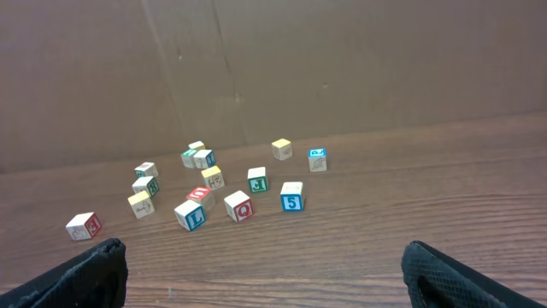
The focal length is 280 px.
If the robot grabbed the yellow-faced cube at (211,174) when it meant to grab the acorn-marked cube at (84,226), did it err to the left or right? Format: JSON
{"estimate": "right"}

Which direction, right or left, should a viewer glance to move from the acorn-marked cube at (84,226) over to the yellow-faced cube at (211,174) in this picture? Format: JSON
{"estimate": "right"}

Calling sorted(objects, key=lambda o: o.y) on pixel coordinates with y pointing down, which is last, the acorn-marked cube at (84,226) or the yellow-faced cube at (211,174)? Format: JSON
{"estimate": "the acorn-marked cube"}

